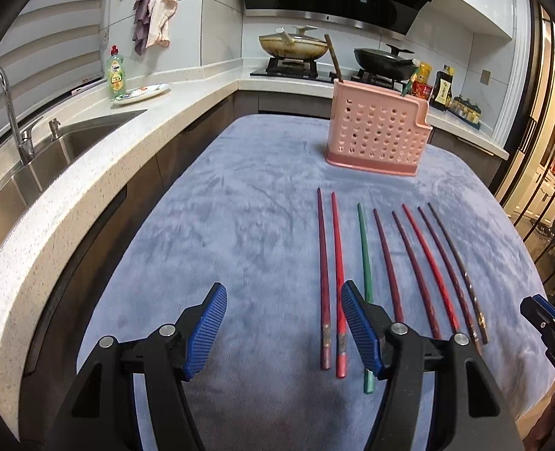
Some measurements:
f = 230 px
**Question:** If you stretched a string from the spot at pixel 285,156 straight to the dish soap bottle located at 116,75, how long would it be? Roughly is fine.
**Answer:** 788 millimeters.

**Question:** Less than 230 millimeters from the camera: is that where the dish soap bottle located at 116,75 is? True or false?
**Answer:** False.

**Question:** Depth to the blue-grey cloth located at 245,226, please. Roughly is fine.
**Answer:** 263 millimeters.

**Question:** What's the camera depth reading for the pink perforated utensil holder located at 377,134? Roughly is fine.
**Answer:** 325 millimeters.

